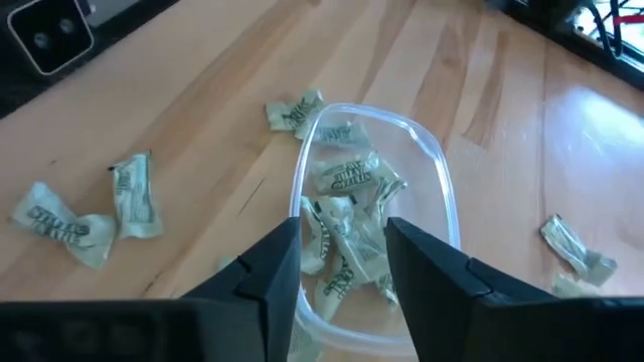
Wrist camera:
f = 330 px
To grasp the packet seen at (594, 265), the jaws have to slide right.
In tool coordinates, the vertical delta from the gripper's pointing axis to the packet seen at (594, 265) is eleven centimetres down.
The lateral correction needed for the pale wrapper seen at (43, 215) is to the left.
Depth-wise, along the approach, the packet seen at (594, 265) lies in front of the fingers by thirteen centimetres.
